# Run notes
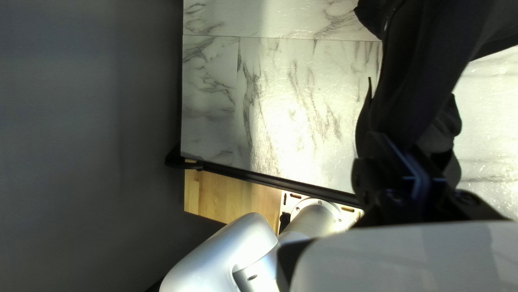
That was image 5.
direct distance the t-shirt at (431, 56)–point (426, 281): 10 cm.
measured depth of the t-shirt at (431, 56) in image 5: 13 cm.
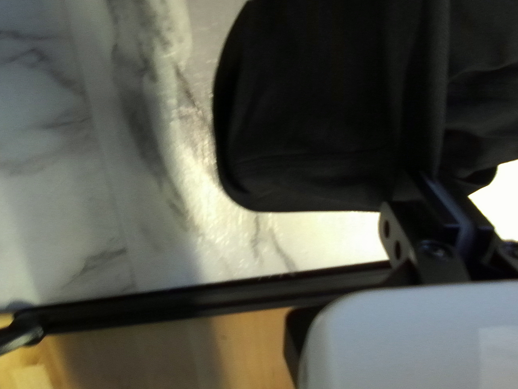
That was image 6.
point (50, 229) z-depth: 30 cm.
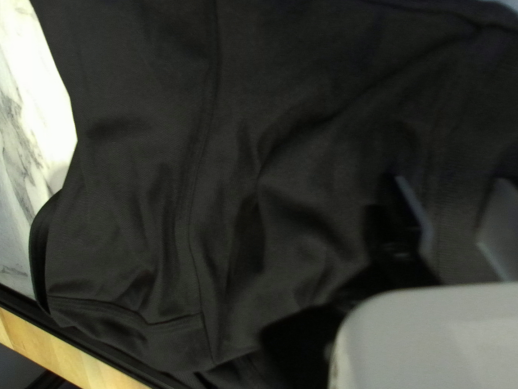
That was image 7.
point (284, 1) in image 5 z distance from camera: 68 cm.
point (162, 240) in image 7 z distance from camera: 23 cm.
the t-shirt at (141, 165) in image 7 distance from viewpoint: 22 cm.
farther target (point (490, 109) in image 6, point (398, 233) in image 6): Point (490, 109) in image 6.
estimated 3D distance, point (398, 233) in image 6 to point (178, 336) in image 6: 27 cm.
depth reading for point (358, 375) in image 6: 6 cm.
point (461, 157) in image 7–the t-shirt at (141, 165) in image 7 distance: 16 cm.
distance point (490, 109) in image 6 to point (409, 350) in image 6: 21 cm.
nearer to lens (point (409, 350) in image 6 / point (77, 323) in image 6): Point (409, 350) in image 6.
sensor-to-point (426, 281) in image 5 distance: 6 cm.
